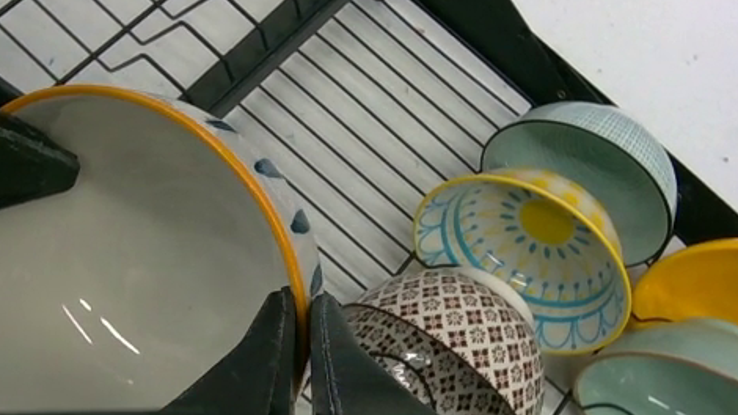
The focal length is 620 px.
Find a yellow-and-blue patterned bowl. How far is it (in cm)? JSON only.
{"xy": [533, 228], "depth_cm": 36.5}
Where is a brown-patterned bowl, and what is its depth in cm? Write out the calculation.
Location: (442, 302)
Opposite edges: (395, 276), (542, 381)
Size in pixels = √((542 − 395)² + (381 − 276)²) = 181 px
Physical size ≈ 8.3 cm
Distance = focal length × physical size / size in pixels = 620 × 8.3 / 181 = 28.4 cm
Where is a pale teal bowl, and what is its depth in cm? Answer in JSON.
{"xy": [627, 390], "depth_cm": 36.4}
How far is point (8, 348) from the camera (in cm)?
17.7
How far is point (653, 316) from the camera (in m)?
0.382
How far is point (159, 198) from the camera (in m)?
0.185
